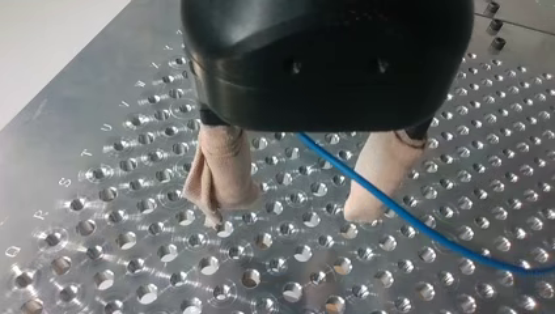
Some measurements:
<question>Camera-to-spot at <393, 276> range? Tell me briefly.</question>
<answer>The camera is 192 mm from the spot at <393, 276>.</answer>
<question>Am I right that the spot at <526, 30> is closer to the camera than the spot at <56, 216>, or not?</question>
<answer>No</answer>
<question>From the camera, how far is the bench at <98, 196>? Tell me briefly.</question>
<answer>Approximately 198 mm.</answer>
